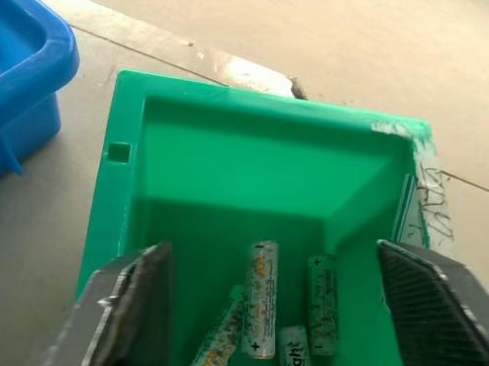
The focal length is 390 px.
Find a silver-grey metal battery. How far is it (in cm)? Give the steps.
Position in the image: (322, 265)
Opposite edges: (323, 255), (323, 354)
Size in pixels = 354 - 255 = 99 px
Actual size ≈ 4.9 cm
Distance = focal length * actual size / size in pixels = 390 * 4.9 / 99 = 19.3 cm
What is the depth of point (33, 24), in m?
0.163
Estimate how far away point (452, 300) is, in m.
0.068
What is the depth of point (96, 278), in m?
0.072
